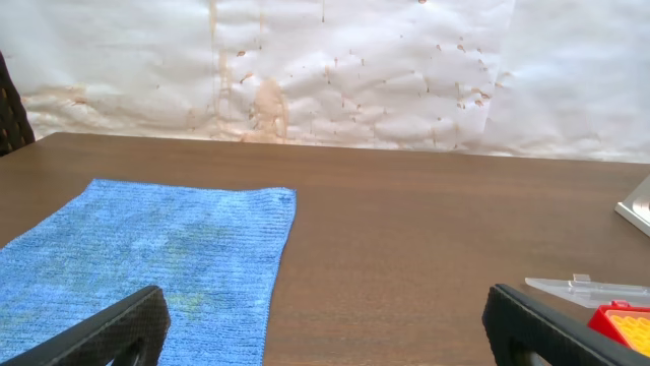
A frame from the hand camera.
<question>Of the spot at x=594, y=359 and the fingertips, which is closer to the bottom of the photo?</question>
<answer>The spot at x=594, y=359 is nearer the bottom of the photo than the fingertips.</answer>
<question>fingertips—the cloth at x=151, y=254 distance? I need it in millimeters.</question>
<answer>Measured at the fingertips, my distance to the cloth at x=151, y=254 is 310 mm.</answer>
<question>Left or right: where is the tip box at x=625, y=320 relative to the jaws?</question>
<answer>In this image, the tip box at x=625, y=320 sits on the gripper's right.</answer>
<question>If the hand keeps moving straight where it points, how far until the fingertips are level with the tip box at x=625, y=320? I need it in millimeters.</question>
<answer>Only counting the approach direction, the tip box at x=625, y=320 is forward of the fingertip plane by 108 mm.</answer>
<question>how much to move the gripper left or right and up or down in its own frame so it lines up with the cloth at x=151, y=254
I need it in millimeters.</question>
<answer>The in-plane displacement from the gripper axis to the cloth at x=151, y=254 amounts to 190 mm left and 148 mm down.</answer>
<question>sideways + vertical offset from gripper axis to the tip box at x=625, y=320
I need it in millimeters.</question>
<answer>The sideways and vertical offset from the gripper's axis to the tip box at x=625, y=320 is 211 mm right and 116 mm down.</answer>
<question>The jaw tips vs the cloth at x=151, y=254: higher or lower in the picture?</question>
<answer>In the picture, the jaw tips appear lower than the cloth at x=151, y=254.</answer>
